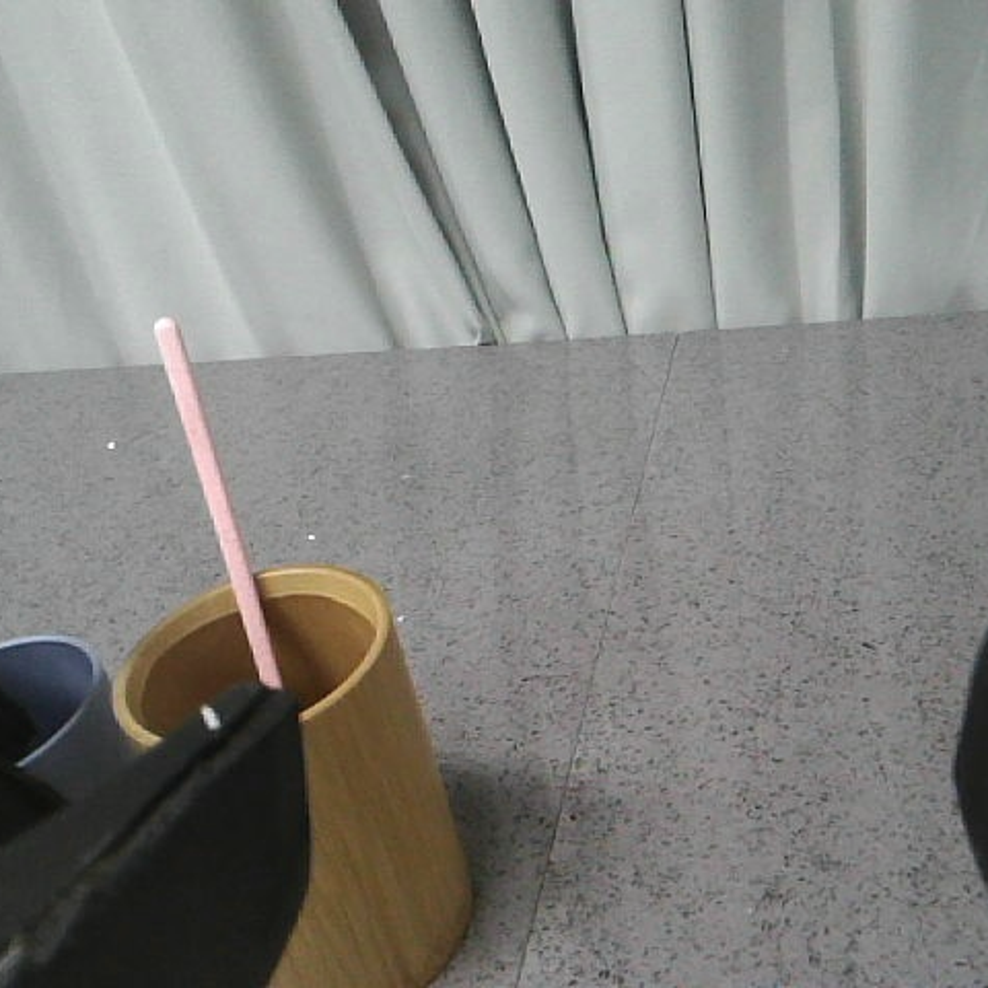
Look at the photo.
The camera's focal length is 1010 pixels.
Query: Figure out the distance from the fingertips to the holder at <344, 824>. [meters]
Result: 0.205 m
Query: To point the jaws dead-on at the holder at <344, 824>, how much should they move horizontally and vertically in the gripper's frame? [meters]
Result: Left: 0.079 m, down: 0.127 m
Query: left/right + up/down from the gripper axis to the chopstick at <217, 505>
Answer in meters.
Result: Left: 0.117 m, down: 0.042 m
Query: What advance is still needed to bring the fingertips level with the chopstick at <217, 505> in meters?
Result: 0.174 m
